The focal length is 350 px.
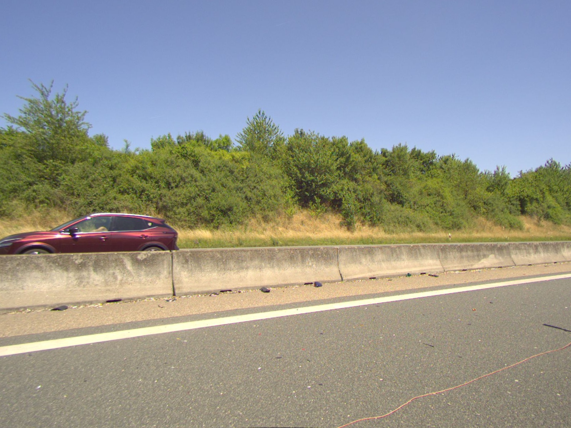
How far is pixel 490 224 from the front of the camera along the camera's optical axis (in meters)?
50.5

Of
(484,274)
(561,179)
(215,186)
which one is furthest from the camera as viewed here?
(561,179)

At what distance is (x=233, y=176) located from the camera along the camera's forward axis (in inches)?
1289

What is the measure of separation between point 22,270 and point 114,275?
1.31 m

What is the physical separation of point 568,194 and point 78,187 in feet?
281

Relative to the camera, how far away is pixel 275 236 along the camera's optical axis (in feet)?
91.1

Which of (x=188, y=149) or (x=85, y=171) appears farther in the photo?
(x=188, y=149)

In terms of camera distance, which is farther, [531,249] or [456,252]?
[531,249]

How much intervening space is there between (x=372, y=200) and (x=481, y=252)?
27590 mm

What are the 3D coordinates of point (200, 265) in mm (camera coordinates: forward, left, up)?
(6846, 1672, -962)

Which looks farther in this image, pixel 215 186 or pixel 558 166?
pixel 558 166

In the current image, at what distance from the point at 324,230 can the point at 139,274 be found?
25.0m

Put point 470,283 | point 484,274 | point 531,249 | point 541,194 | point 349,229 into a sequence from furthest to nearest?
point 541,194 → point 349,229 → point 531,249 → point 484,274 → point 470,283

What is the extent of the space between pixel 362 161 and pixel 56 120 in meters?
31.6

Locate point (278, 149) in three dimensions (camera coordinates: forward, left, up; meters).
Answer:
(40.23, 0.78, 7.13)

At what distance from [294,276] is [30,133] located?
26.2 m

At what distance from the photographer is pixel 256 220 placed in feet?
103

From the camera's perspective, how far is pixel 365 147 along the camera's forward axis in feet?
146

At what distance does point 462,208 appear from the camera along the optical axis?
49.2m

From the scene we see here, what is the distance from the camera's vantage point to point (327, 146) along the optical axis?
3960 cm

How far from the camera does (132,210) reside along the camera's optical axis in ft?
85.3

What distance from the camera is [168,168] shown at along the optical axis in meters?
29.1

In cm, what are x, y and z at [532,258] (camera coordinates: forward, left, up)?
(1353, -945, -164)
